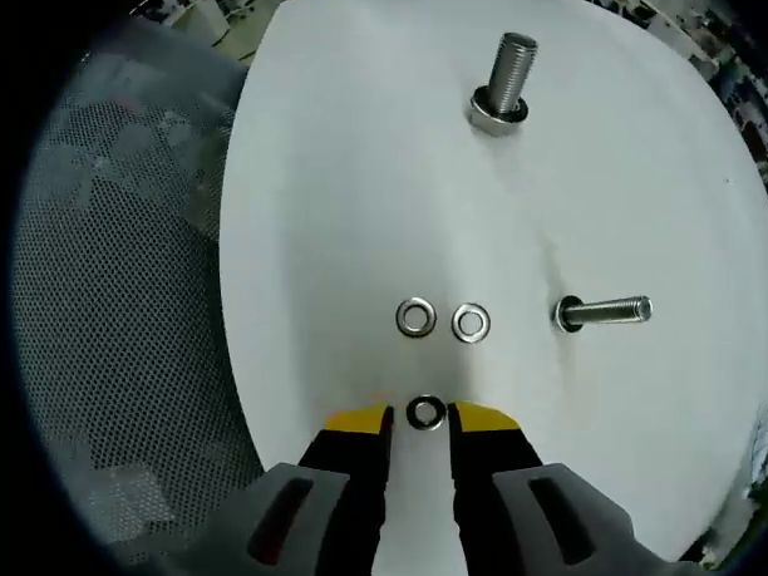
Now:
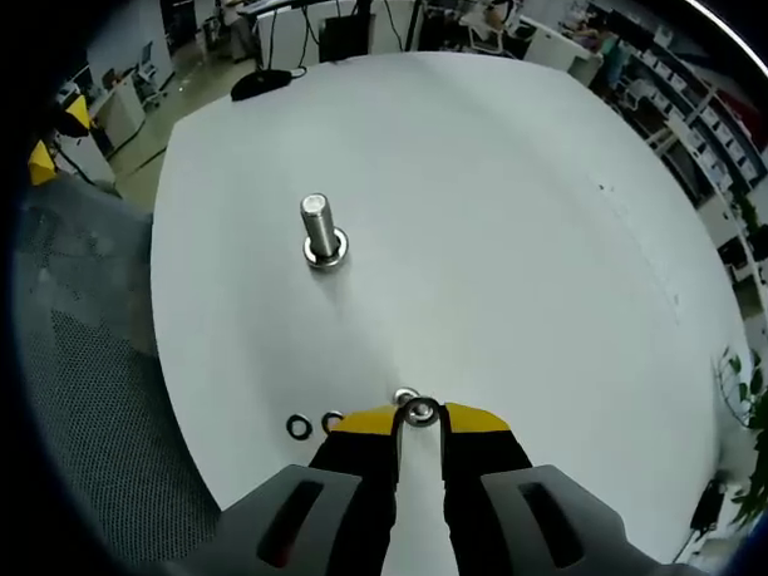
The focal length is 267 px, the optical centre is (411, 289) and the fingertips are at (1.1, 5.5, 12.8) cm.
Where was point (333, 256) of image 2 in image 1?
[508, 115]
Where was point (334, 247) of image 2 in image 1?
[513, 107]
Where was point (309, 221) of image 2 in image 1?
[509, 53]
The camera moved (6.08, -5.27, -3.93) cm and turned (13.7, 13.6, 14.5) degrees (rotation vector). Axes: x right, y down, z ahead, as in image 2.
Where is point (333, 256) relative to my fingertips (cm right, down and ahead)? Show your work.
Match in image 1: (508, 115)
Lens distortion: too large to triangulate
Depth by eye ~ 19.3 cm
Right of the camera ~ -5.8 cm
Down from the camera ~ -2.4 cm
From the fingertips = (right, down, depth) - fingertips = (-5.8, -2.4, 19.3) - (1.1, 5.5, 12.8) = (-6.9, -7.9, 6.5) cm
Between the fingers? no
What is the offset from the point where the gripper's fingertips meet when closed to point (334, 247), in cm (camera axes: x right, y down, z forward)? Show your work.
Match in image 1: (513, 107)
Lens distortion: too large to triangulate
Depth by eye ~ 19.0 cm
Right of the camera ~ -5.7 cm
Down from the camera ~ -3.1 cm
From the fingertips = (right, down, depth) - fingertips = (-5.7, -3.1, 19.0) - (1.1, 5.5, 12.8) = (-6.8, -8.6, 6.2) cm
Between the fingers? no
